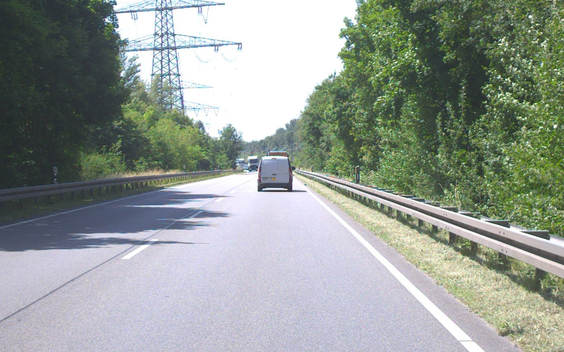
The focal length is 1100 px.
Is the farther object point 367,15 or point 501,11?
point 367,15

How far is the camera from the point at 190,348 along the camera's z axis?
28.7 feet

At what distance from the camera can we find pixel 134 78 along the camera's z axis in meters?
53.2

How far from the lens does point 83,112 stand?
4558 centimetres

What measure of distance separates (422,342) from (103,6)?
127 ft

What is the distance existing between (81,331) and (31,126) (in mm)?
33350

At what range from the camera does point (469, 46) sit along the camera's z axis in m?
29.3

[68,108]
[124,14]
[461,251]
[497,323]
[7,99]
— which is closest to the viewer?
[497,323]

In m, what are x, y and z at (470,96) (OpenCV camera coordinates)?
(5.90, -2.49, 34.32)

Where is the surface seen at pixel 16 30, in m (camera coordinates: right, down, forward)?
(-6.97, -3.79, 28.74)

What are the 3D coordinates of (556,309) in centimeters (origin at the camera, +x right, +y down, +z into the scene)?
(259, 125, 1036)

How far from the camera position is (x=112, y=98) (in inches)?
1842

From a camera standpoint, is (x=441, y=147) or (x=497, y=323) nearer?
(x=497, y=323)

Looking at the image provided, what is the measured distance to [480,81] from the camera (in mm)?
33294

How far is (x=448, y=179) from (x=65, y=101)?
16.8 m

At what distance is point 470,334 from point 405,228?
43.2 feet

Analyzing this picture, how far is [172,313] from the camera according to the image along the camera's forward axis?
421 inches

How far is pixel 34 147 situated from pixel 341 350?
3463cm

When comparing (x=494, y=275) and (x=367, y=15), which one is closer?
(x=494, y=275)

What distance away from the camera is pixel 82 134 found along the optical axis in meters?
50.6

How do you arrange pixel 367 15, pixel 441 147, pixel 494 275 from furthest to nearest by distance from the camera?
pixel 367 15 > pixel 441 147 > pixel 494 275

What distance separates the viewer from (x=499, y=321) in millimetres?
10167

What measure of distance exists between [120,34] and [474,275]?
1335 inches
